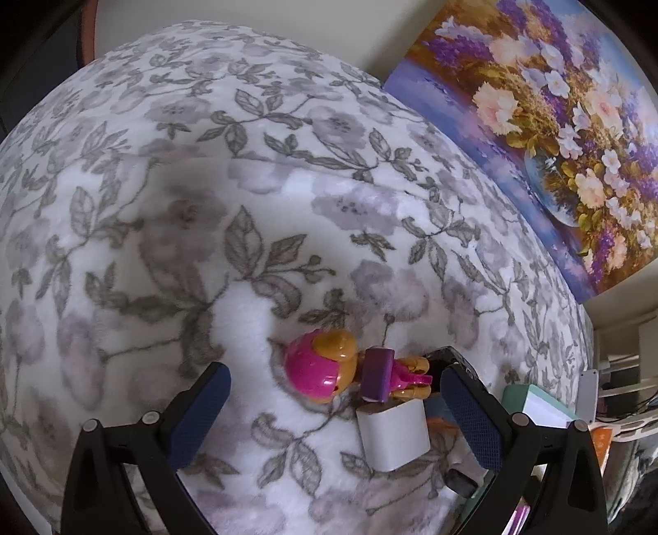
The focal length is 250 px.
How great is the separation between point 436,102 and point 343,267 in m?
0.31

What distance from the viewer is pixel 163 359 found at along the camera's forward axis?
0.12m

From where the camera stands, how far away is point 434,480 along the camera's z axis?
156 millimetres

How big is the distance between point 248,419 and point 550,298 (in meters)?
0.44

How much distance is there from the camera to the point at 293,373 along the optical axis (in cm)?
12.2

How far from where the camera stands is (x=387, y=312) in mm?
182

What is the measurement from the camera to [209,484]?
10.6cm

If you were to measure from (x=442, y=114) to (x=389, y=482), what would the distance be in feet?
1.45

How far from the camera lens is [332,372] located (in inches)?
4.70

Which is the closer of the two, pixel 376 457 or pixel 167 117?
pixel 376 457

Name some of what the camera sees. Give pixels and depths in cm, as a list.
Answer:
- white charger cube [393, 432]: 13.1 cm

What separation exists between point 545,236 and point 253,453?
0.51m

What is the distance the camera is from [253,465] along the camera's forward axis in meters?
0.12

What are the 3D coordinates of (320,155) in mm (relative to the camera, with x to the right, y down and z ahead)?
(-12, -119, 203)

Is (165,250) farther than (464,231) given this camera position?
No

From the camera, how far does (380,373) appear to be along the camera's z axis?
120mm

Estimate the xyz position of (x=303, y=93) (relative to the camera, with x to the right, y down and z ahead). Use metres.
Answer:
(-0.035, -0.227, 0.227)

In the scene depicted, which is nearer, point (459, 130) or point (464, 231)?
point (464, 231)
